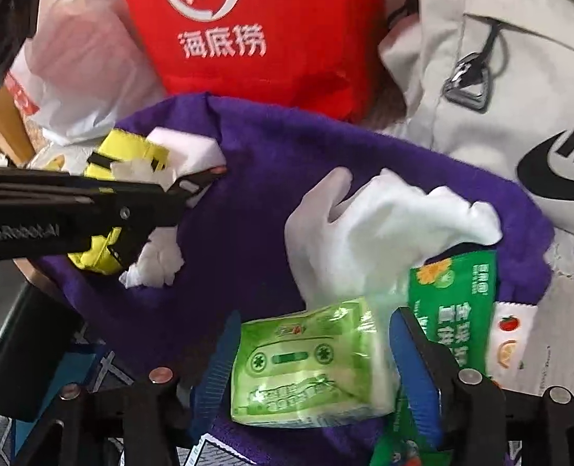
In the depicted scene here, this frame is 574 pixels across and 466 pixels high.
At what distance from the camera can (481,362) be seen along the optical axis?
4.46 inches

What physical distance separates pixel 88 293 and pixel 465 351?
0.222 meters

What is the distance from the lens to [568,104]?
0.125m

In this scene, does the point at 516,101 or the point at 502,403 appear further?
the point at 516,101

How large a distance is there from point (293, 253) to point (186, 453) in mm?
136

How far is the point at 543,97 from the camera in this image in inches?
5.29

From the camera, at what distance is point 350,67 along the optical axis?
0.722 ft

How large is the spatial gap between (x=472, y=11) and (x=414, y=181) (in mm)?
127

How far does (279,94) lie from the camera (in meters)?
0.259

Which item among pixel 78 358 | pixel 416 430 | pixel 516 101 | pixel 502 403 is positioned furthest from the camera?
pixel 78 358

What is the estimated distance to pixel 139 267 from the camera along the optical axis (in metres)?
0.199

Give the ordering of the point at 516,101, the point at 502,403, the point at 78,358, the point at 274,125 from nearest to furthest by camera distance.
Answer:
the point at 502,403 → the point at 516,101 → the point at 78,358 → the point at 274,125

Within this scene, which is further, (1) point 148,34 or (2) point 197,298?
(1) point 148,34

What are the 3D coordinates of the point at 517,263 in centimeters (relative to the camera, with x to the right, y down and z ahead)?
(12.0, 1.7, 13.7)

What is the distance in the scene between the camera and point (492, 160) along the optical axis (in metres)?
0.177

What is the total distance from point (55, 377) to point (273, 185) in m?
0.237

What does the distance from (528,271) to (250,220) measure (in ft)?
0.597

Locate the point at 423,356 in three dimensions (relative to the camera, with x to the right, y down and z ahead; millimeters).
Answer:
(38, 35, 80)

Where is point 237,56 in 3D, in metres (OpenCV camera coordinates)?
(-0.044, -0.150, 0.244)

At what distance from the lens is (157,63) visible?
0.974ft

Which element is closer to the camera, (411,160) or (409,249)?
(409,249)

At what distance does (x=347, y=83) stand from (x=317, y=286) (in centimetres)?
16.1

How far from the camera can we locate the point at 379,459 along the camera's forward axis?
117 millimetres
